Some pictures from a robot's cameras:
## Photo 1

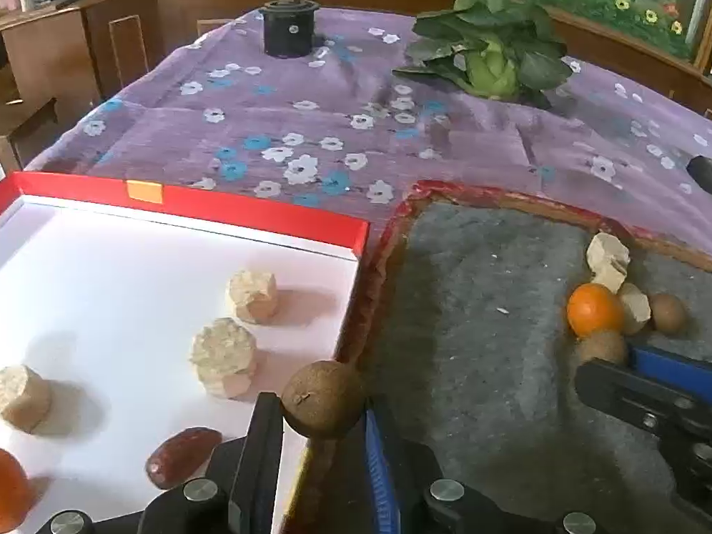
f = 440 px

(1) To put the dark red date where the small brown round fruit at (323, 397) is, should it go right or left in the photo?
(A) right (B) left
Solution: (A)
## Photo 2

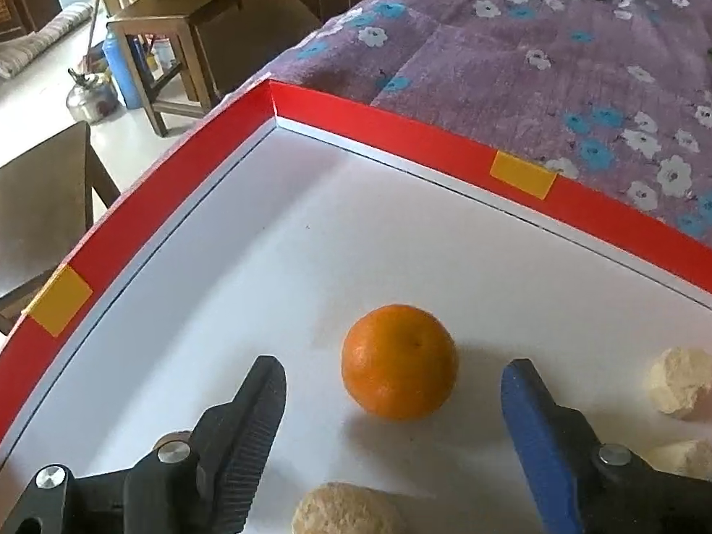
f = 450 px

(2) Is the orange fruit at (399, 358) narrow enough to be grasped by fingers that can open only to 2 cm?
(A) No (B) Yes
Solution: (A)
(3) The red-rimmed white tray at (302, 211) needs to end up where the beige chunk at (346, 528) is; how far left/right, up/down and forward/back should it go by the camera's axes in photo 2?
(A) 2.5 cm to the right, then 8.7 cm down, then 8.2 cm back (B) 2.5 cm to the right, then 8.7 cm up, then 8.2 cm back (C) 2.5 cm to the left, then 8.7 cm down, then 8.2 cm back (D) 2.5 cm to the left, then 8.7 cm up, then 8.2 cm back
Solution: (A)
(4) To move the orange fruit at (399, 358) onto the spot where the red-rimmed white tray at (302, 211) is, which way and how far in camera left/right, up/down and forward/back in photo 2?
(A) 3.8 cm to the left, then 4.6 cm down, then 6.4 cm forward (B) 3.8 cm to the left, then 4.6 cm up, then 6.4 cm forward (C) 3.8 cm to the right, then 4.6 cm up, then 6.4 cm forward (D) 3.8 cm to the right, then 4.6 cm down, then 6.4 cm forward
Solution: (B)
